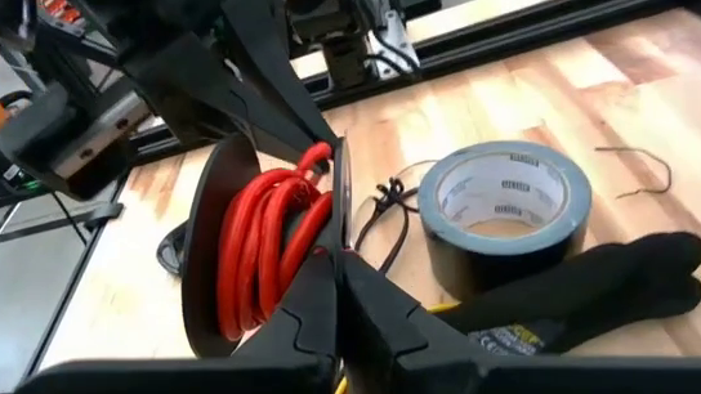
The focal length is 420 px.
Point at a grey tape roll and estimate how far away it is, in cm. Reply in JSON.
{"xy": [512, 182], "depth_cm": 31.6}
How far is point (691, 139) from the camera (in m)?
0.34
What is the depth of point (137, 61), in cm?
16.9
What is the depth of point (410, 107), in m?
0.51
